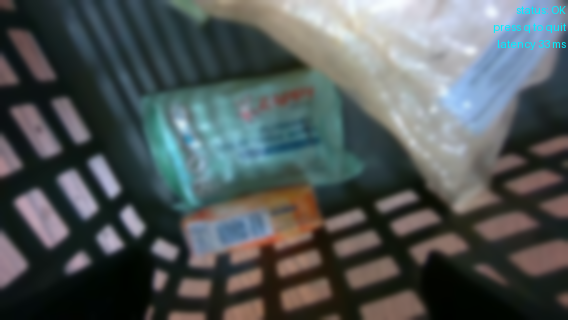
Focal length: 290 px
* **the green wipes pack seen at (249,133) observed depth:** 17.0 centimetres
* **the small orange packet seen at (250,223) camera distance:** 15.5 centimetres
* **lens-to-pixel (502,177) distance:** 18.0 centimetres
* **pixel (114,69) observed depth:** 17.3 centimetres
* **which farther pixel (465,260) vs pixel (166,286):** pixel (166,286)
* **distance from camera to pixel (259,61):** 17.8 centimetres
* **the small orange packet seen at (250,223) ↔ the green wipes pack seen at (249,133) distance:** 5.2 centimetres
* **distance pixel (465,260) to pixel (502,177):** 7.5 centimetres
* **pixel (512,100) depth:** 16.3 centimetres
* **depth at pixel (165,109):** 16.9 centimetres
